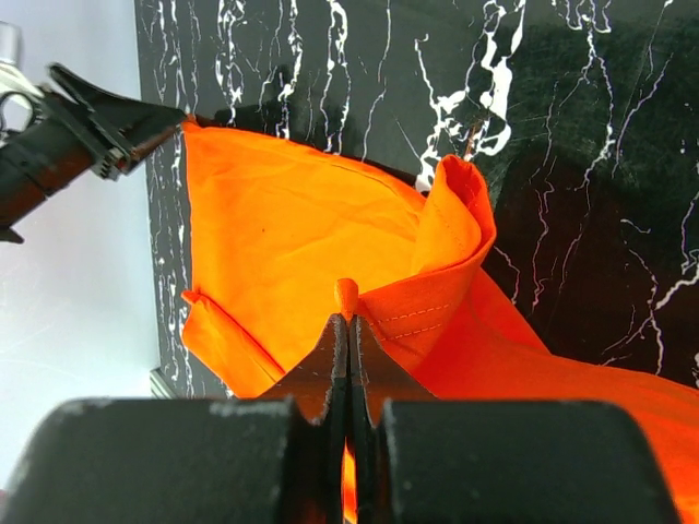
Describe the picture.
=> A gripper in the foreground pinches a bright orange cloth on a black, white-veined marble-look surface, while another dark gripper holds a corner of it at the upper left.
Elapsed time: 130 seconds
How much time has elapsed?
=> 130 seconds have elapsed.
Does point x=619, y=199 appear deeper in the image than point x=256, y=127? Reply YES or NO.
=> NO
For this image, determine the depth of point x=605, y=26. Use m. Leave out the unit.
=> 0.196
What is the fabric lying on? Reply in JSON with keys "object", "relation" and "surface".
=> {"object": "orange cloth", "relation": "on", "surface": "black marble-look surface with white veins"}
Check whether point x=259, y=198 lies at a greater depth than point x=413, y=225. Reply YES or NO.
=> YES
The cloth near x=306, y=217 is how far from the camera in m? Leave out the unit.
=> 0.379
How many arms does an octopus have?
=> An octopus has eight arms.
